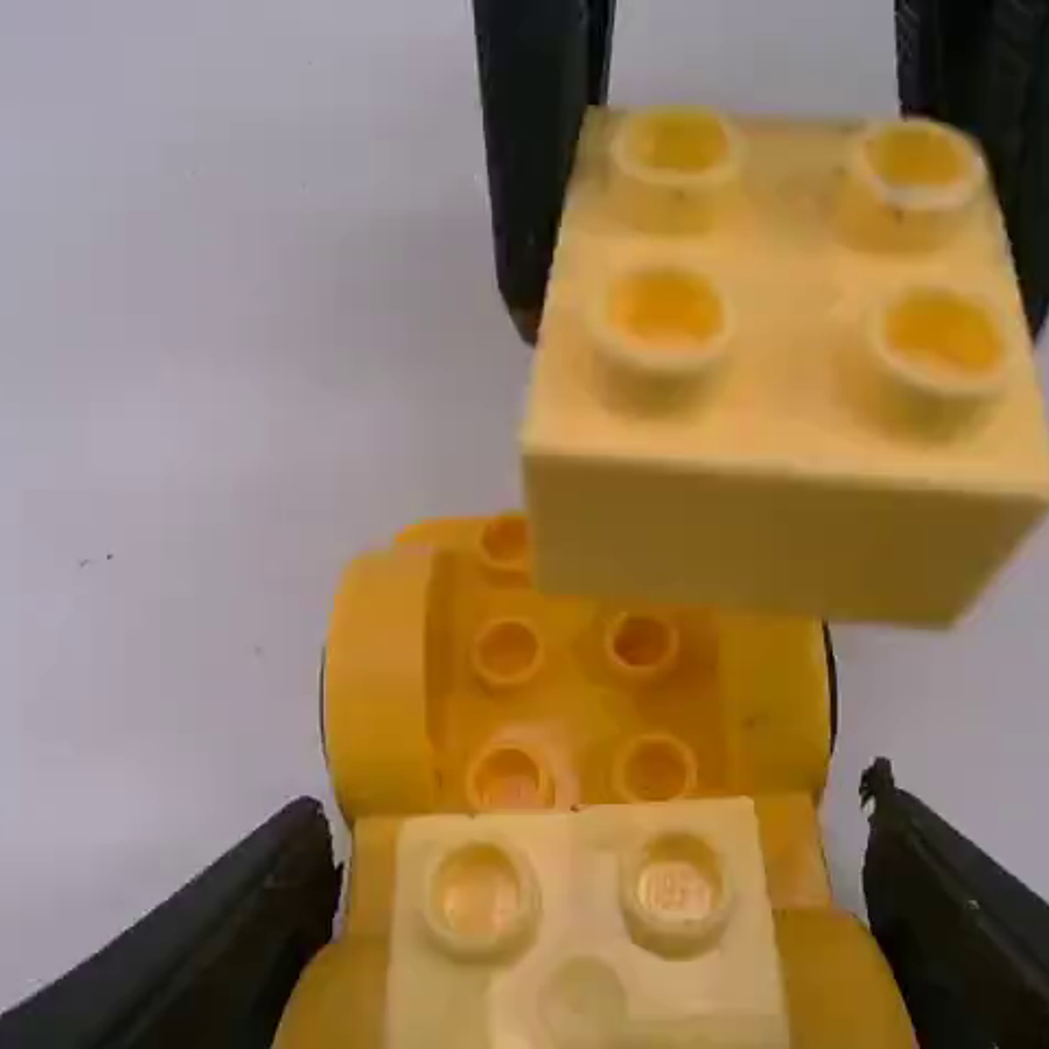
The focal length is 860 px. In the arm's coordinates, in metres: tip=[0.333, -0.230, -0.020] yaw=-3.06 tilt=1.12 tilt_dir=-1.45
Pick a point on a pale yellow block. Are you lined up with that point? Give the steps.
Pale yellow block: pixel (586, 938)
Going straight down, the gripper lands at: (602, 842)
Gap right in the image ~ 0.000 m
Gap up in the image ~ -0.014 m
Image right, in the arm's axes = (cos(yaw), sin(yaw)) = (cos(-3.06), sin(-3.06)) = (-0.997, -0.082)
Image up, in the arm's axes = (-sin(yaw), cos(yaw)) = (0.082, -0.997)
Move = gap right * image right + gap up * image up = 0.000 * (-0.997, -0.082) + (-0.014) * (0.082, -0.997) = (-0.001, 0.014) m
Target = tip + move = (0.333, -0.230) + (-0.001, 0.014) = (0.332, -0.216) m
Length of the move = sqrt((-0.001)**2 + 0.014**2) = 0.014 m
Lined up (within 0.02 m)? 0.014 < 0.02, so yes
